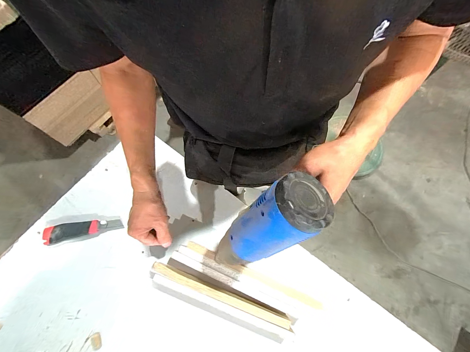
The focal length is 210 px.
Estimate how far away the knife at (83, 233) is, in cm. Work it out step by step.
Edge pixels: (42, 237), (122, 222)
Actual size parallel to the image plane ≈ 19.6 cm
Size in the image = √((122 − 42)² + (237 − 222)²) = 81 px
Depth = focal length × actual size ÷ size in the image = 210 × 19.6 ÷ 81 = 50.8 cm
